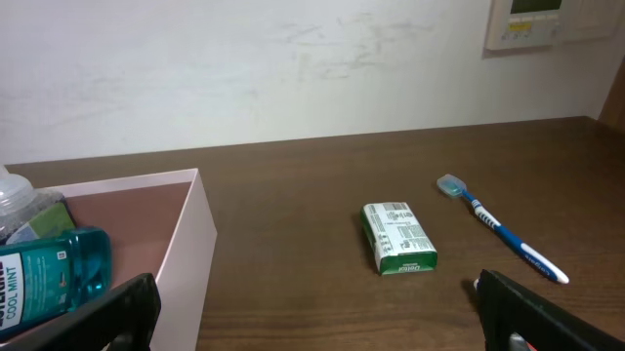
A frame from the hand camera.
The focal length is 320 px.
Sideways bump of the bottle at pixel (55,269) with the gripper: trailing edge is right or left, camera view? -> Right.
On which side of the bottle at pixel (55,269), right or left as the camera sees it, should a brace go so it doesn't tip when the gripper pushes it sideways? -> Left.
